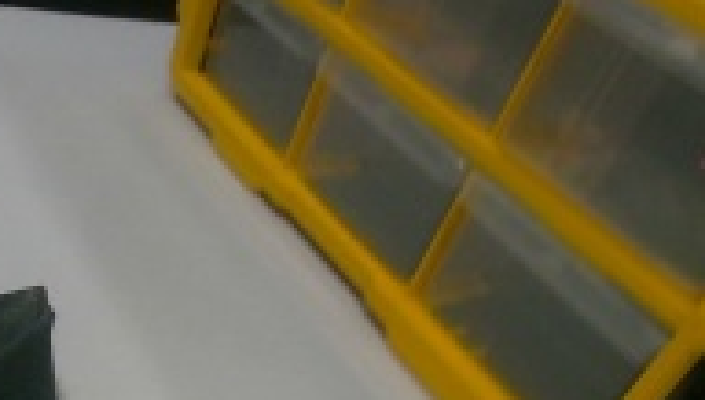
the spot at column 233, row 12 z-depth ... 52.4 cm
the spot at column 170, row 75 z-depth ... 56.0 cm
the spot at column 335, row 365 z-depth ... 38.9 cm
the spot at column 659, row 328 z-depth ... 31.4 cm
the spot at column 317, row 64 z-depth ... 44.7 cm
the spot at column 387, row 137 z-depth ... 42.6 cm
